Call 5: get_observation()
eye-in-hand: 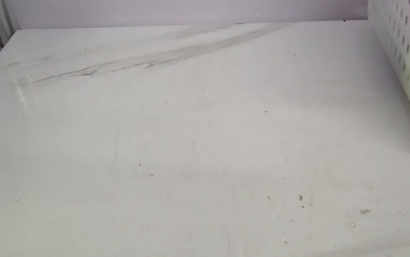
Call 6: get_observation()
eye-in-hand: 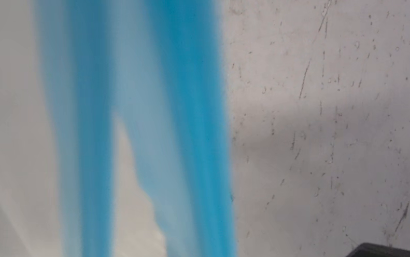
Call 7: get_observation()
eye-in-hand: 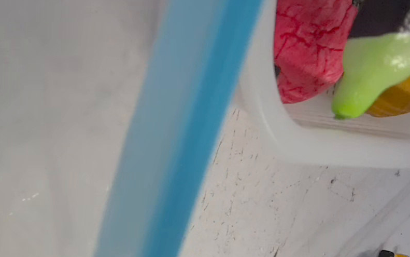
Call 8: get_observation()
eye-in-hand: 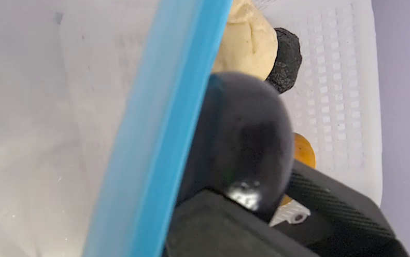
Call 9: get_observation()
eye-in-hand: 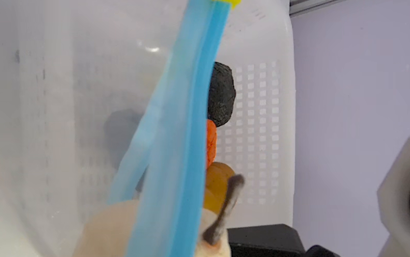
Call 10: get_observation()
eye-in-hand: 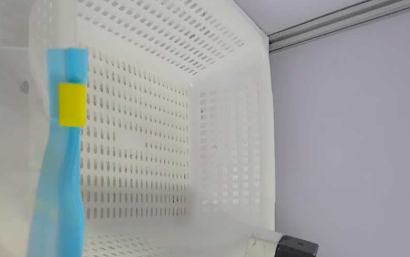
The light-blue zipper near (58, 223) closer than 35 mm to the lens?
no

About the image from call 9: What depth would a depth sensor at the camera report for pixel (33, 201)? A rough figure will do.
Close to 257 mm.

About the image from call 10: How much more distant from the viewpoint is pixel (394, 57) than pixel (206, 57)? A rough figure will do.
About 307 mm further away.

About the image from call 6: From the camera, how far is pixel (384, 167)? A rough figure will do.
255 mm or so.

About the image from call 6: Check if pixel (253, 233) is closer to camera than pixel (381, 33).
yes

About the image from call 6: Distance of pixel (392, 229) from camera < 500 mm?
yes

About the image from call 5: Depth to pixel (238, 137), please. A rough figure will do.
Depth: 279 mm.

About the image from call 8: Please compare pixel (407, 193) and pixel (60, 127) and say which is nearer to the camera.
The nearer one is pixel (60, 127).

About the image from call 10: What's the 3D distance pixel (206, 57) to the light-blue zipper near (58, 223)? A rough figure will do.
Looks like 422 mm.

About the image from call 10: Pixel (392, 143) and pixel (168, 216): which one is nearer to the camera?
Closer: pixel (168, 216)

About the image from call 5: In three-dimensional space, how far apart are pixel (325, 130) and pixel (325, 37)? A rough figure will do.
I'd say 127 mm.

